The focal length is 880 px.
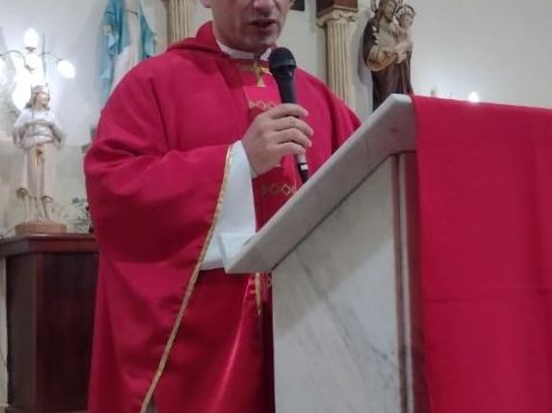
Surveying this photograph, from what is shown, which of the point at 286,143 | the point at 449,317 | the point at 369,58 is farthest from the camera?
the point at 369,58

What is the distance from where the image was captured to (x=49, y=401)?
4515 millimetres

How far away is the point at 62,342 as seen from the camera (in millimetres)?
4608

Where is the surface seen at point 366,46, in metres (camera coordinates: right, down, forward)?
(0.70, -1.24, 6.81)

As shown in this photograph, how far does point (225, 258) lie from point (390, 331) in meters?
0.55

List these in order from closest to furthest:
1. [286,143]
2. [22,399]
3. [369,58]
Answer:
1. [286,143]
2. [22,399]
3. [369,58]

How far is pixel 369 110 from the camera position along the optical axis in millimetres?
6861

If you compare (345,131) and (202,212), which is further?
(345,131)

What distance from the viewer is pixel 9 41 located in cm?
540

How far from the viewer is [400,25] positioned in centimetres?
676

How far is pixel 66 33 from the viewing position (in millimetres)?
5614

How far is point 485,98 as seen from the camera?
7773 millimetres

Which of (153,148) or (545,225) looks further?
(153,148)

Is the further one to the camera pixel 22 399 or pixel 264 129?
pixel 22 399

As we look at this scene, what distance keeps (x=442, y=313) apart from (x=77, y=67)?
495 centimetres

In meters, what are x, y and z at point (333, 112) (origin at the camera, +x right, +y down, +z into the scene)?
(0.13, -0.22, 2.04)

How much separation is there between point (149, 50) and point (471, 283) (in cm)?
488

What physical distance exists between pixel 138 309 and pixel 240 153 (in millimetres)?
342

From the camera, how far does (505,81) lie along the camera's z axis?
306 inches

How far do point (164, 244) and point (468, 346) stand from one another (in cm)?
72

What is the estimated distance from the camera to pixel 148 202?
1.57m

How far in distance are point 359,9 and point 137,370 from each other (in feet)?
18.6

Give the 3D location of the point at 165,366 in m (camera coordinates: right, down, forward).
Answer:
(-0.20, 0.29, 1.61)
